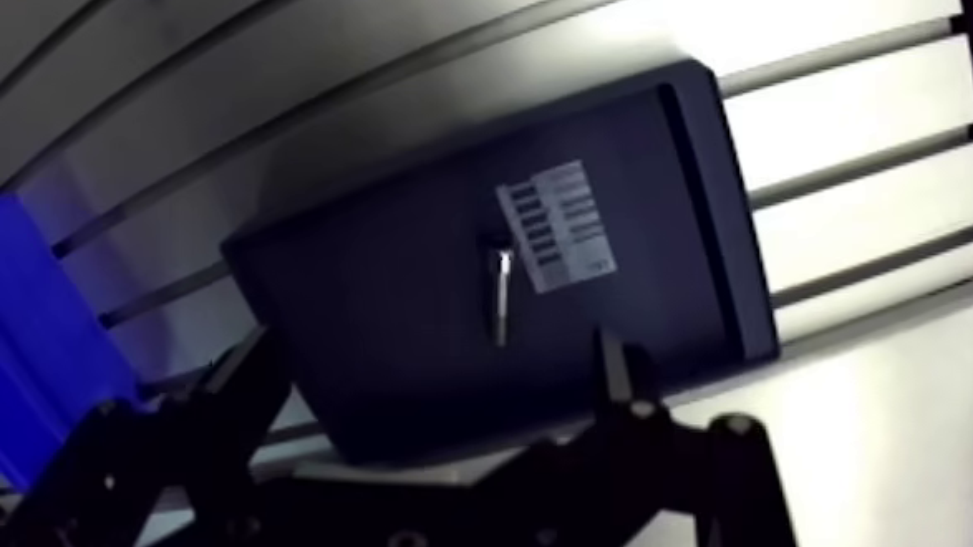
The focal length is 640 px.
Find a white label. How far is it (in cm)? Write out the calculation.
Position in the image: (547, 203)
Edge pixels: (537, 173), (575, 282)
Size in the image = √((575 − 537)² + (282 − 173)²) = 115 px
Real size ≈ 4.9 cm
Depth = focal length × real size / size in the image = 640 × 4.9 / 115 = 27.3 cm
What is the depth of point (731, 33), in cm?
22.8
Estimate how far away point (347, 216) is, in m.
0.26
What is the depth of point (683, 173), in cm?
24.6
